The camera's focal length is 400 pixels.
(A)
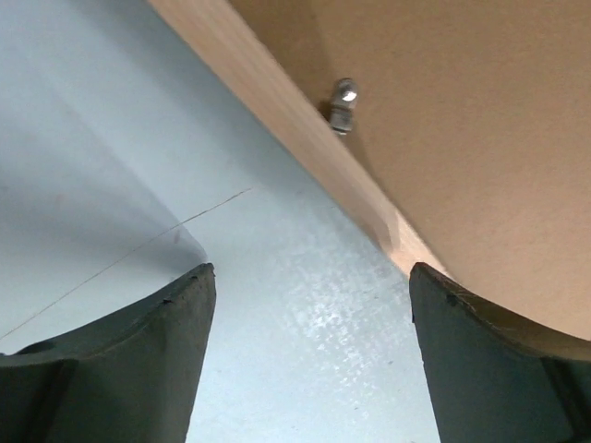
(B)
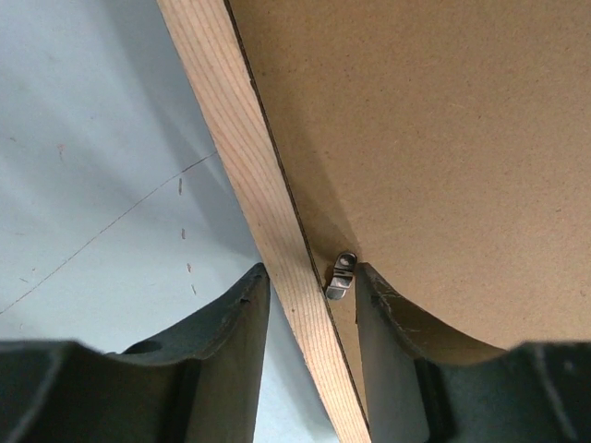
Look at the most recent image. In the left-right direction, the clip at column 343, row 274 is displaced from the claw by 1.2 centimeters right.
